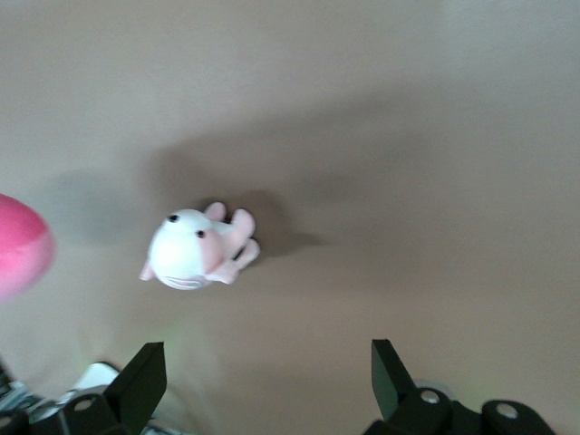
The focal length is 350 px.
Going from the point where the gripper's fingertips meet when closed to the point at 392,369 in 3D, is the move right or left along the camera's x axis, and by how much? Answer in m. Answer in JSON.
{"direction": "right", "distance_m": 0.046}

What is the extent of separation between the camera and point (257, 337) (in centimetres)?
70.8

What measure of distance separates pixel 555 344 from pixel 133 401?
0.562 meters

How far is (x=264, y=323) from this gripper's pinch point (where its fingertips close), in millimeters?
543

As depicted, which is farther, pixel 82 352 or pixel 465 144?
pixel 82 352

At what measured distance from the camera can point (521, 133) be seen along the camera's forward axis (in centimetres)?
39.4

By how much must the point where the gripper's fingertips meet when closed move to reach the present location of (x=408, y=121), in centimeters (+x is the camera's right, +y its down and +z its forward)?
(15.5, -18.1, 27.2)

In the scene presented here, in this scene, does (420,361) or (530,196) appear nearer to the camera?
(530,196)

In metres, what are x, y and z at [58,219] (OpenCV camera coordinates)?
(-0.545, 0.002, 0.810)

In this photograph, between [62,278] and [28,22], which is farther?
[62,278]

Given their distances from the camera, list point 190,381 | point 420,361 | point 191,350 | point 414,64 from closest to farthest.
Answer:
point 414,64, point 420,361, point 191,350, point 190,381

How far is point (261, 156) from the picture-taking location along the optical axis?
0.536 meters

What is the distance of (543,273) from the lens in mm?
447

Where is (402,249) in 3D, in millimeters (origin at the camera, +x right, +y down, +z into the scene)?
(161, 45, 509)

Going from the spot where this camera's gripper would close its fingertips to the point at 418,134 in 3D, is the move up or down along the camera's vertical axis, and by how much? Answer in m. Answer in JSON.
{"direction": "up", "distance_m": 0.165}

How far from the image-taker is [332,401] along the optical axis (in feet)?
2.305

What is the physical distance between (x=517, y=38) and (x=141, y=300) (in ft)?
2.720

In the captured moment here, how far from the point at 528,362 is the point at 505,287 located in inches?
5.22

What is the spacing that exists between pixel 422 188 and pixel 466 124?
3.66 inches

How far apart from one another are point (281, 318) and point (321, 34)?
47.8 cm

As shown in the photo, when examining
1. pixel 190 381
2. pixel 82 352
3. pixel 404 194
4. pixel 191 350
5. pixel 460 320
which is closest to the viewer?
pixel 404 194

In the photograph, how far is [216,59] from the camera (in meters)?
0.499

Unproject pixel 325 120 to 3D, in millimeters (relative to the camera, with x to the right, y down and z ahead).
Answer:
(45, -133, 475)

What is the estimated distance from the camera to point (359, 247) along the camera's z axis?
536 millimetres

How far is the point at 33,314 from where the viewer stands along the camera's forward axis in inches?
41.94

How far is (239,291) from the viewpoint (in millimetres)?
674

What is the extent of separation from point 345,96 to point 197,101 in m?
0.234
